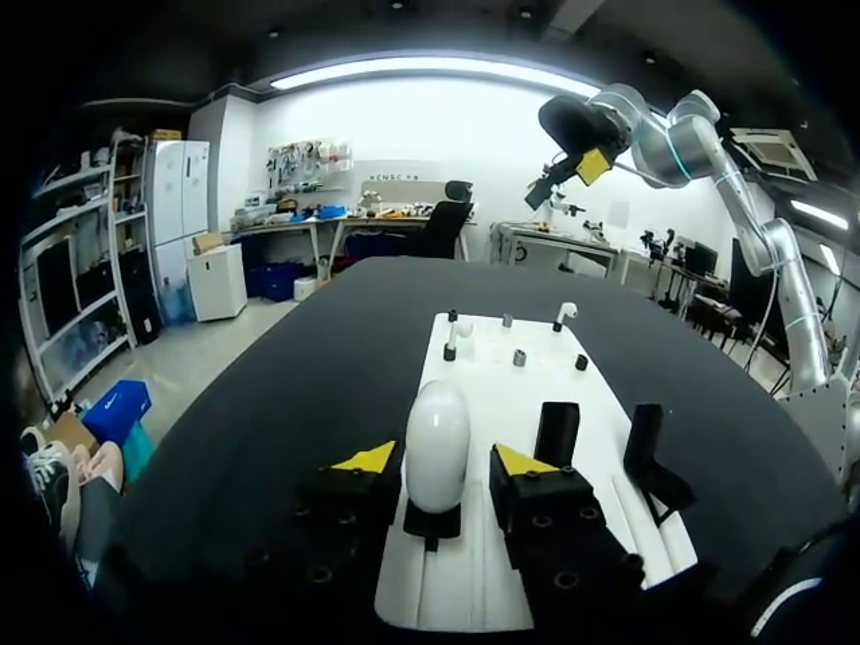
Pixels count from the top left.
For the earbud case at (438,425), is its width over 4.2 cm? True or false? False.
